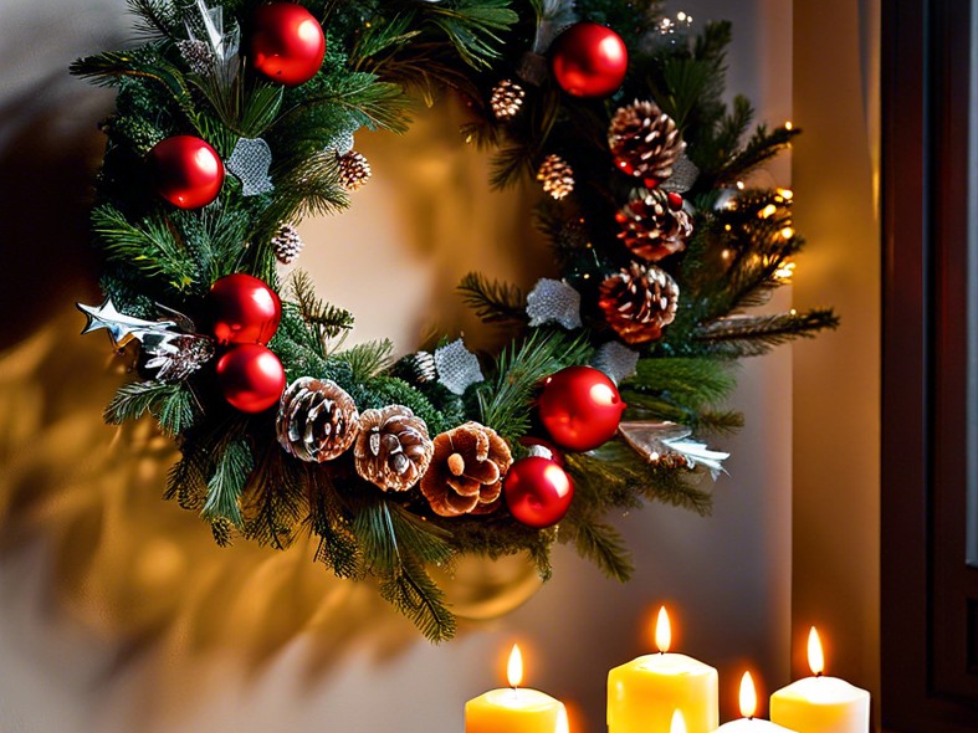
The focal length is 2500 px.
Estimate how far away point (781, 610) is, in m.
2.130
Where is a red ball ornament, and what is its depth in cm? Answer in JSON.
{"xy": [580, 408], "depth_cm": 186.1}
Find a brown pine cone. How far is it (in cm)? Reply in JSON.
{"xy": [466, 471], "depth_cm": 179.9}
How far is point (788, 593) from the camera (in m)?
2.138
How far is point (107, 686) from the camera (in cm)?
185.4
